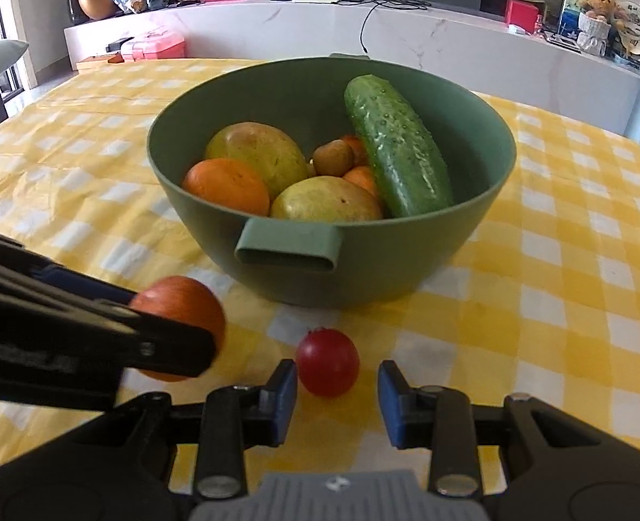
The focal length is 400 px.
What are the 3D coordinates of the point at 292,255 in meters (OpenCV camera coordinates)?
(-0.009, -0.002, 0.130)

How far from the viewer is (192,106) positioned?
23.5 cm

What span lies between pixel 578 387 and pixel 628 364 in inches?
1.73

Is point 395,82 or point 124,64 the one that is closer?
point 395,82

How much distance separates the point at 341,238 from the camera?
13.6 cm

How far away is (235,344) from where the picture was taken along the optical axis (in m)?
0.197

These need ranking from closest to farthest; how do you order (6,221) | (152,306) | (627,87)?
(152,306)
(6,221)
(627,87)

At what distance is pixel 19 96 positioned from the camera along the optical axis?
1918 mm

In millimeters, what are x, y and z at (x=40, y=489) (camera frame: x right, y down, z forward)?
(-47, 37, 47)

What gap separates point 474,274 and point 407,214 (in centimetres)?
7.7

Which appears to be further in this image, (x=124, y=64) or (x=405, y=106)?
(x=124, y=64)

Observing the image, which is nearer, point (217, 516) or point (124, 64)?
point (217, 516)

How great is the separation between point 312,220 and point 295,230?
0.047 m

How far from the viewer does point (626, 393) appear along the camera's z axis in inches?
6.49

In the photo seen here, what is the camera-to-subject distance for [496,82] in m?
1.397

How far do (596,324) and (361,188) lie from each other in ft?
0.532

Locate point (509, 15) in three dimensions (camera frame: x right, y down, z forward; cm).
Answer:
(77.6, -103.4, 133.4)

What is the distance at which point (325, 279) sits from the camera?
16.5cm

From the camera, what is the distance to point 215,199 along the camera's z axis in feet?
0.585

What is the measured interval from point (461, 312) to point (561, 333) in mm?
61

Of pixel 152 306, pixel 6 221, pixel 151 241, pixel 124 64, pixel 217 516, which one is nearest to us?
pixel 217 516

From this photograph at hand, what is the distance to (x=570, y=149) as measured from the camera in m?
0.355

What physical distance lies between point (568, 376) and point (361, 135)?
0.586 ft
